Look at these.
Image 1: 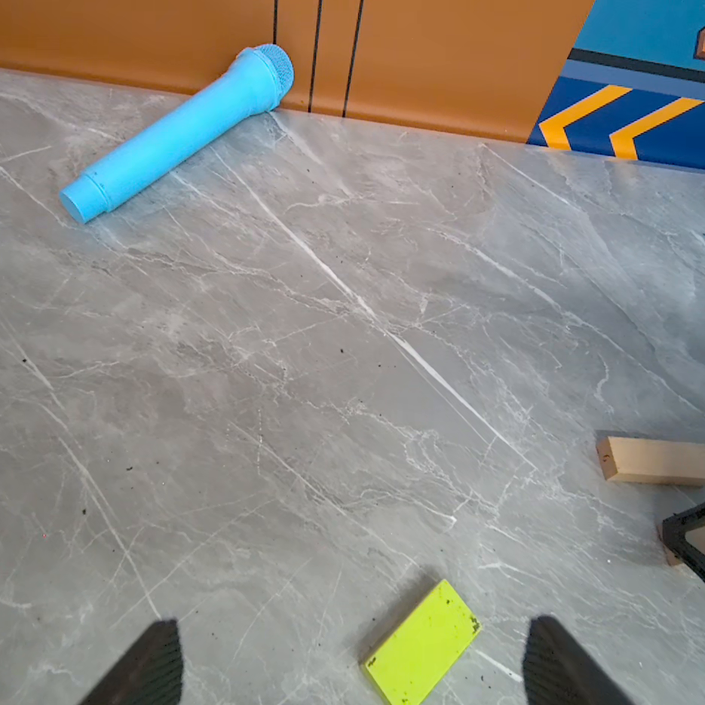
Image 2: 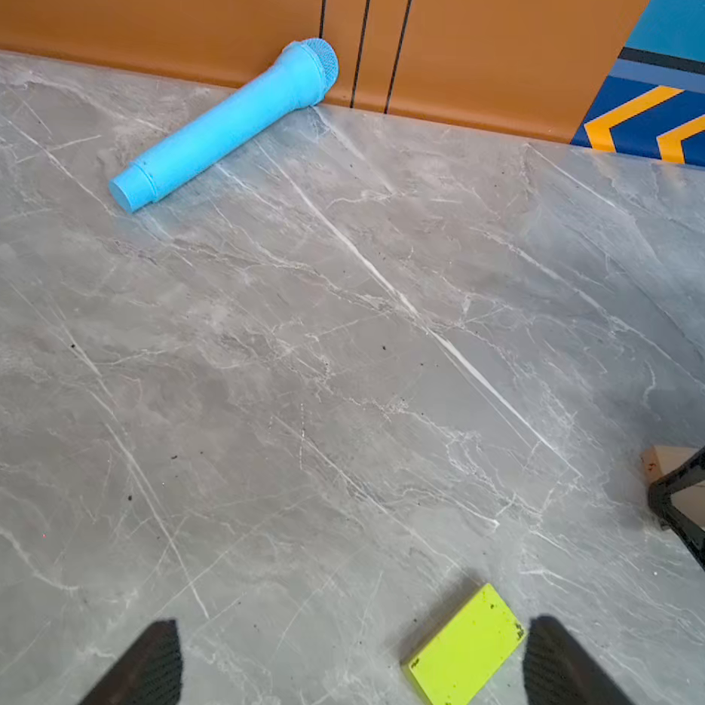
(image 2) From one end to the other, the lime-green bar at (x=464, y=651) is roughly 6 centimeters.
